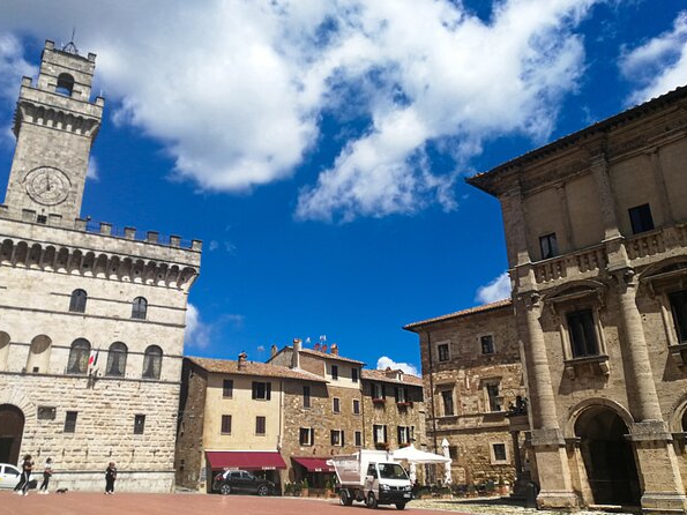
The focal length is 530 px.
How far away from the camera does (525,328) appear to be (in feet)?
66.9

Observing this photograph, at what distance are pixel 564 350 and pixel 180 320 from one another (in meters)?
26.1

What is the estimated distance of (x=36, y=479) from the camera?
28.3 metres

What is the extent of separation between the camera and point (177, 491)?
113 feet

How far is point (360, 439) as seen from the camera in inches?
1767

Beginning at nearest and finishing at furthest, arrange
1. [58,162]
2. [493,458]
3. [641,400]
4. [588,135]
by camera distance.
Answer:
[641,400] → [588,135] → [493,458] → [58,162]

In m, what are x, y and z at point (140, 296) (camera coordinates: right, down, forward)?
(-13.83, 2.64, 36.10)

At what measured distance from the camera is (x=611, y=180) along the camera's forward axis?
19.7 metres

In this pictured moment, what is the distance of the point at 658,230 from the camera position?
17.8 m

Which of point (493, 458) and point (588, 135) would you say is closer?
point (588, 135)

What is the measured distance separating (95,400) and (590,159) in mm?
30198

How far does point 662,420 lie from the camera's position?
53.9 feet

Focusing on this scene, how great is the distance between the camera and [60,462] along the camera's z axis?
30622 millimetres

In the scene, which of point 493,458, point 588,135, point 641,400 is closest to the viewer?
point 641,400

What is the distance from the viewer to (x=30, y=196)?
117 feet

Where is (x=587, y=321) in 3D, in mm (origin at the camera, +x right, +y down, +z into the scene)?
(8717, 2295, 19124)

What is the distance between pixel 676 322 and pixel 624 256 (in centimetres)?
263

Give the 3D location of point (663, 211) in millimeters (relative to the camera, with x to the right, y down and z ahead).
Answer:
(10881, -1550, 18206)

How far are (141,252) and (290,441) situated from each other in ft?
58.6

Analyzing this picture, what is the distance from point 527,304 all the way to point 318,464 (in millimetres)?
25480

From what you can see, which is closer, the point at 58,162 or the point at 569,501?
the point at 569,501

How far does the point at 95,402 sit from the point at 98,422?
1199 mm

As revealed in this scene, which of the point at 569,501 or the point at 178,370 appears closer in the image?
the point at 569,501
